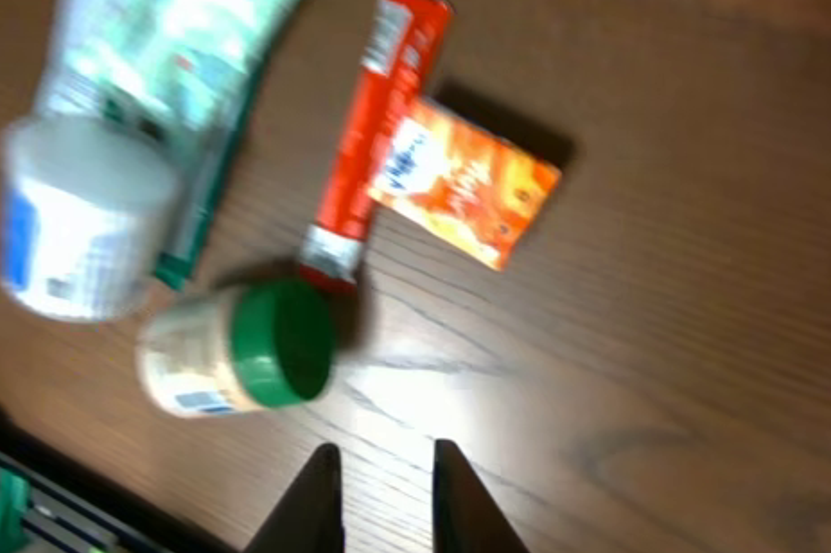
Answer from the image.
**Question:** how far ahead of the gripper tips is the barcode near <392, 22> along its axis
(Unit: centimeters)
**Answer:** roughly 23.3 cm

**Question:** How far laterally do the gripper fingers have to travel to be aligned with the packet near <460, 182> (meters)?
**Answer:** right by 0.034 m

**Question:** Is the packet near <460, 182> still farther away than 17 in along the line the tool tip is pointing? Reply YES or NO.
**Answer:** NO

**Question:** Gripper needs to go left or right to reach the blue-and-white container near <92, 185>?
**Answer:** left

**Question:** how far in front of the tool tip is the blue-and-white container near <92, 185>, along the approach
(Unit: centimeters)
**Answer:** roughly 20.0 cm

